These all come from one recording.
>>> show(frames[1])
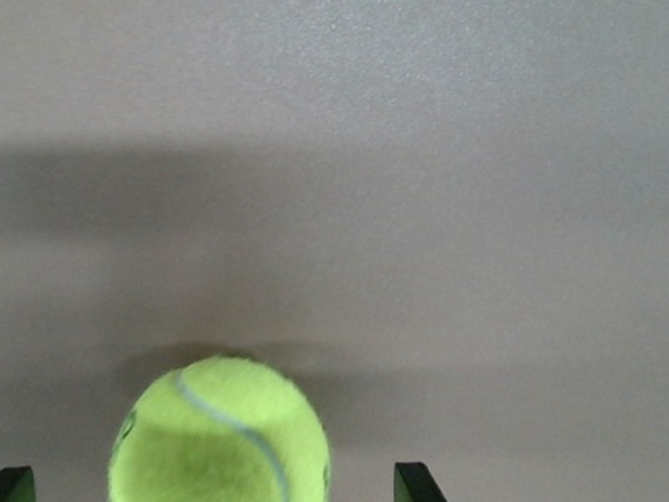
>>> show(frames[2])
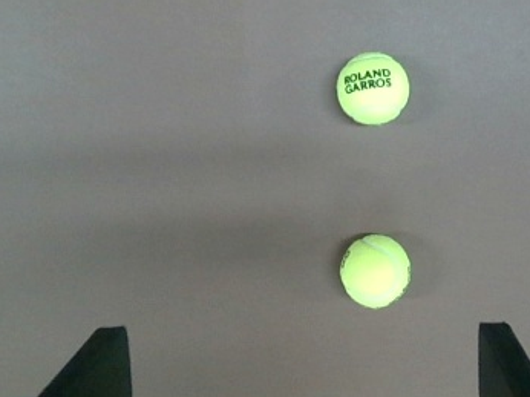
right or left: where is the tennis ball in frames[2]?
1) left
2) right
2
